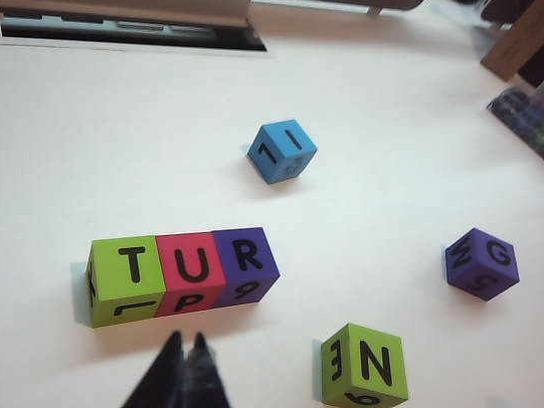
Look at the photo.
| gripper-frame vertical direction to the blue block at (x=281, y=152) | down |
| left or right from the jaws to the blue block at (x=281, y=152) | right |
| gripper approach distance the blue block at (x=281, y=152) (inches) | 15.1 |
